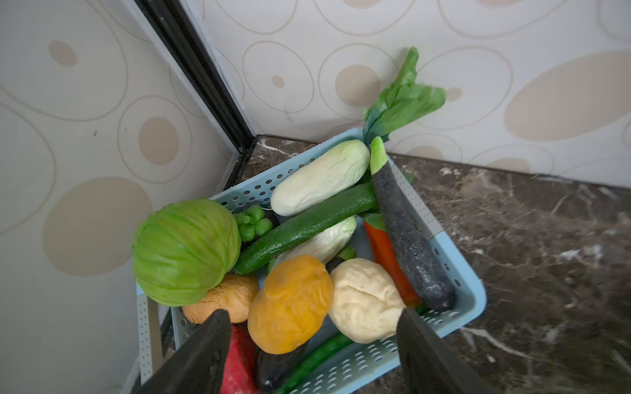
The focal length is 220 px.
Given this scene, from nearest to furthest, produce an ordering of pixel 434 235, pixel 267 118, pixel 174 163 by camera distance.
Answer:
pixel 434 235
pixel 174 163
pixel 267 118

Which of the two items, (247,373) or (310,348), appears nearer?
(247,373)

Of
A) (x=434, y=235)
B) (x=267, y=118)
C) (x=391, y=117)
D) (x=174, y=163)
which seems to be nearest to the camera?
(x=434, y=235)

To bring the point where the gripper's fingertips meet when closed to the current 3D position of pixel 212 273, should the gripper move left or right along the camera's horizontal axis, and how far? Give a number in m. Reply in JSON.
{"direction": "left", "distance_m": 0.093}

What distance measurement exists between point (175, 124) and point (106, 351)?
28.3 centimetres

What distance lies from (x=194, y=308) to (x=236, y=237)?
0.287 ft

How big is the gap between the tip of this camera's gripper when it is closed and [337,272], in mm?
135

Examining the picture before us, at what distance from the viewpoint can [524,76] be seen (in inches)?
8.74

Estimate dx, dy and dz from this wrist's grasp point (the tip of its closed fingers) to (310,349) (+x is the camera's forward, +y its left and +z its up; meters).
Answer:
(0.152, 0.002, -0.108)

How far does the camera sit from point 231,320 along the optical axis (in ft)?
0.76

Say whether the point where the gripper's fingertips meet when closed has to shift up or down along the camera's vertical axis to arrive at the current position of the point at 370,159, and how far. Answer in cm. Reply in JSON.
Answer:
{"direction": "up", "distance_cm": 8.8}

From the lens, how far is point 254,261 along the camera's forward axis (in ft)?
0.78

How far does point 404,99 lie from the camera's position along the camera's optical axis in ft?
0.75

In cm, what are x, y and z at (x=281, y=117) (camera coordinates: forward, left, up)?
(36.9, 5.3, 12.6)

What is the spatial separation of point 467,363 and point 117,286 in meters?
0.41

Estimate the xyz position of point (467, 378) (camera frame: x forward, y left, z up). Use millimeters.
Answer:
(60, -43, -46)

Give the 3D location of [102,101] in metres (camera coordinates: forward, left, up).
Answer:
(0.224, 0.215, 0.092)

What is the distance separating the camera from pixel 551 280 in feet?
0.82

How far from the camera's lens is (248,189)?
26.6 cm

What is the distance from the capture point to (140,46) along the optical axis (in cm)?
24.8

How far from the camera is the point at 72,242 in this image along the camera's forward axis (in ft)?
0.72

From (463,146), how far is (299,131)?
0.25 metres

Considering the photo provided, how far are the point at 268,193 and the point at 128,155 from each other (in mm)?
164

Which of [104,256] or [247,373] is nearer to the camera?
[247,373]

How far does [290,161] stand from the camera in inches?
10.41

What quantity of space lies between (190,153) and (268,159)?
0.388 ft

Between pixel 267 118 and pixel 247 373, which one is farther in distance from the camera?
pixel 267 118
